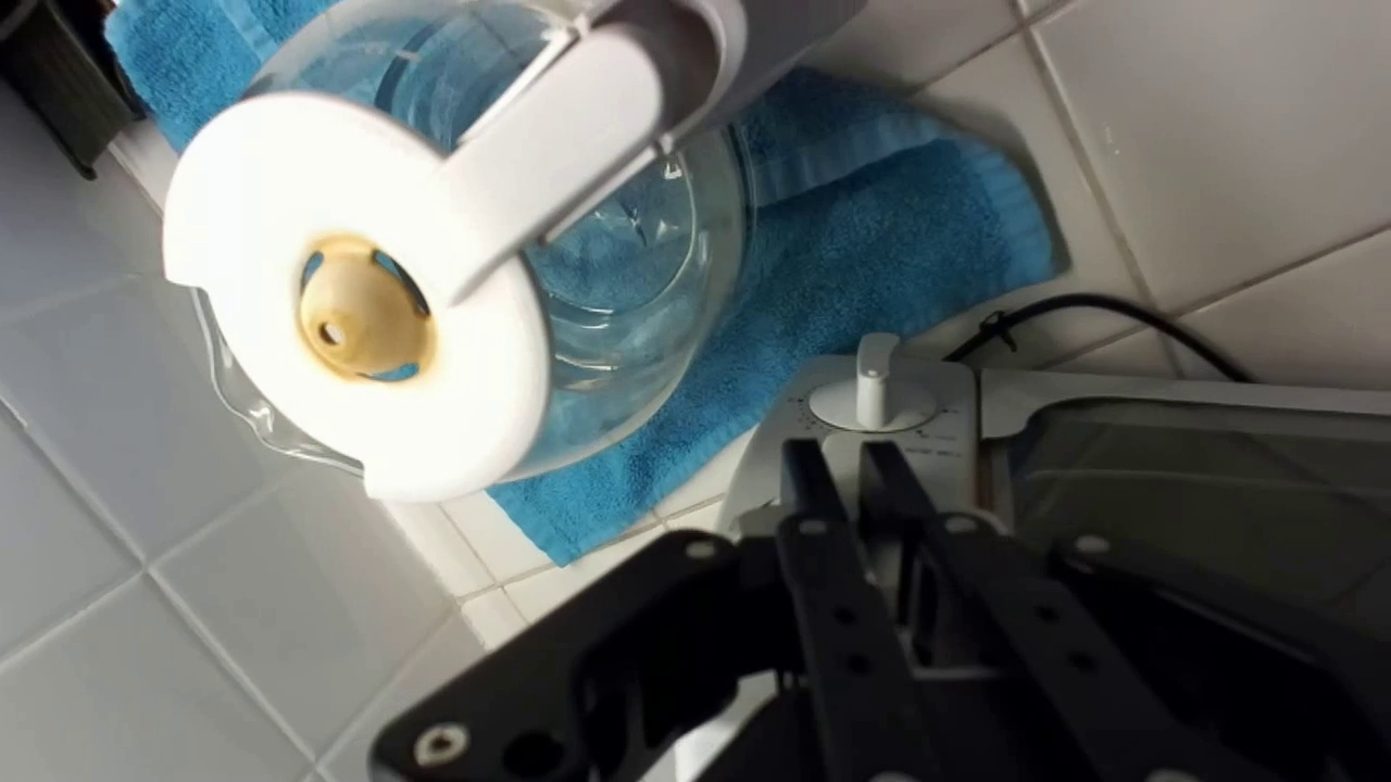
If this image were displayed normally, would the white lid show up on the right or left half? Left
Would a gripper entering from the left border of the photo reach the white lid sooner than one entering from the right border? Yes
